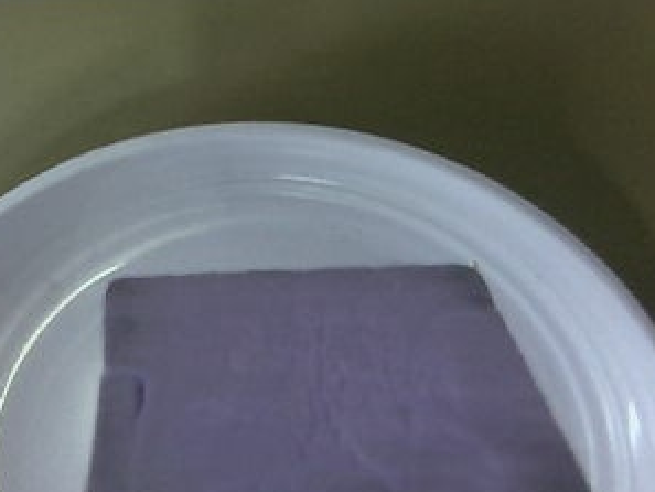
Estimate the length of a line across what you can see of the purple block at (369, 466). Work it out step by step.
Actual size ≈ 5.5 cm
Edges: (93, 466), (576, 466)
Apparent size = 576 - 93 = 483 px
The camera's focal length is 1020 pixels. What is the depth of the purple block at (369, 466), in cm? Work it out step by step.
Distance from the camera = focal length × actual size / apparent size = 1020 × 5.5 / 483 = 11.6 cm
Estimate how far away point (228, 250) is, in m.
0.23
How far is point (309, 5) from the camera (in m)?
0.23
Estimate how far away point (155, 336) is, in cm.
14.0
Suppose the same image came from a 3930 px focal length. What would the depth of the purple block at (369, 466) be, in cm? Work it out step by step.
Distance from the camera = focal length × actual size / apparent size = 3930 × 5.5 / 483 = 44.8 cm
